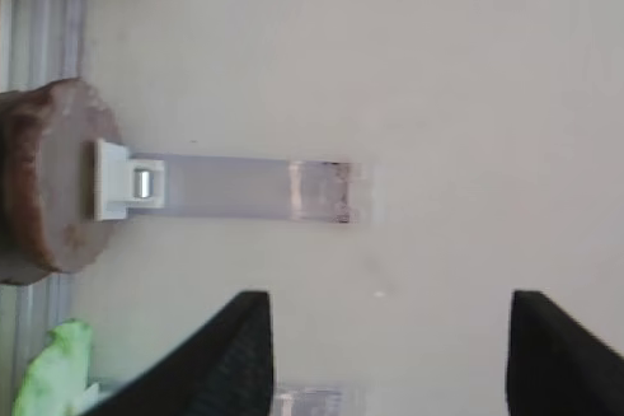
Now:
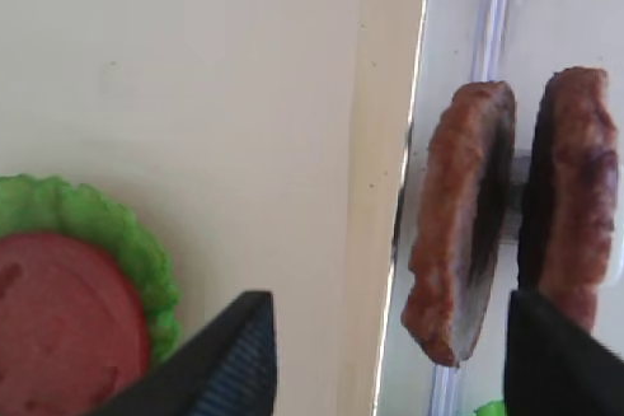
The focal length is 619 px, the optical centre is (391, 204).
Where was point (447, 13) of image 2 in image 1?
[37, 56]
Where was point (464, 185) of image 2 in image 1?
out of view
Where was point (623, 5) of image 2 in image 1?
[160, 46]
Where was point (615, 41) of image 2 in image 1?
[158, 70]
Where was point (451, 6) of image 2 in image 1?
[39, 51]
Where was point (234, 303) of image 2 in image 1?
on the gripper
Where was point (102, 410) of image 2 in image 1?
on the gripper
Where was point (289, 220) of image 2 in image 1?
out of view
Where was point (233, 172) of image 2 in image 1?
out of view
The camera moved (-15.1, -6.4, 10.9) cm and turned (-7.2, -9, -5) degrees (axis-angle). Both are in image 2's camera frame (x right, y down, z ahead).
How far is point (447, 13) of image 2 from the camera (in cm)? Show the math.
In image 1: (37, 56)
Lens distortion: small
Without the rotation = (37, 56) rotated by (7.2, 9, 5) degrees = (162, -41)
Shift in x = 162 − 447 = -285 px
Pixels from centre = 162 − 391 = -229 px
Depth = (focal length × move right − pixels from centre × move ahead) / shift = (619 × (-15.1) − (-229) × 10.9) / (-285) = (-9346.9 − (-2496.1)) / (-285) = -6850.8 / (-285) = 24.0 cm
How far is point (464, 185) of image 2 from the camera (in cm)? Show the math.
In image 1: out of view, so can't triangulate
Depth by eye ≈ 15.9 cm
